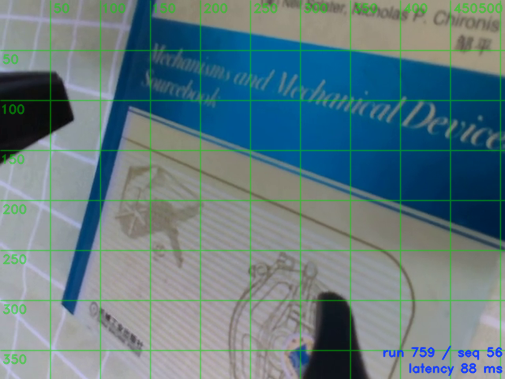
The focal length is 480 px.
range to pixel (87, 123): 29.2cm
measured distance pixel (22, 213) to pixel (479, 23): 29.7cm
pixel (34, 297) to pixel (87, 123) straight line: 12.0cm
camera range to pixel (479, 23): 14.0cm
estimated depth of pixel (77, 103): 29.8cm
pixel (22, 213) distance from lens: 32.9cm
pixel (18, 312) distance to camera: 32.4cm
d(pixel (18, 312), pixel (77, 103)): 14.6cm
